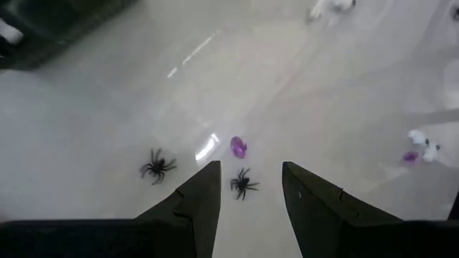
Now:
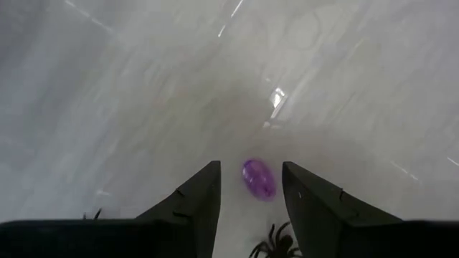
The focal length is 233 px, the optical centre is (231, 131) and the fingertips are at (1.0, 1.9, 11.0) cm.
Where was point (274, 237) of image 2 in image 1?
[241, 176]
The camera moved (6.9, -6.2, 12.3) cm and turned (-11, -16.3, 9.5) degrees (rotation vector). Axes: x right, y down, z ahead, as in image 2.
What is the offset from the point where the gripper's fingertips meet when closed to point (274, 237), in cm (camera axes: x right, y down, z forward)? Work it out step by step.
Same point in image 1: (241, 176)
Lens distortion: small
Without the rotation = (241, 176) rotated by (11, 16.3, -9.5) degrees = (313, 124)
Shift in y = 124 − 237 = -113 px
Pixels from centre = 124 − 131 = -7 px
Depth = (focal length × move down − pixels from centre × move ahead) ÷ shift = (233 × (-6.2) − (-7) × 12.3) ÷ (-113) = (-1444.6 − (-86.1)) ÷ (-113) = -1358.5 ÷ (-113) = 12.0 cm
Right of the camera = (x − centre x) × depth ÷ focal length = (274 − 231) × 12.0 ÷ 233 = 2.2 cm
Down from the camera = (y − centre y) × depth ÷ focal length = (237 − 131) × 12.0 ÷ 233 = 5.5 cm
Offset = (right, down, depth) − fingertips = (2.2, 5.5, 12.0) − (1.0, 1.9, 11.0) = (1.2, 3.6, 1.0) cm
Between the fingers? no
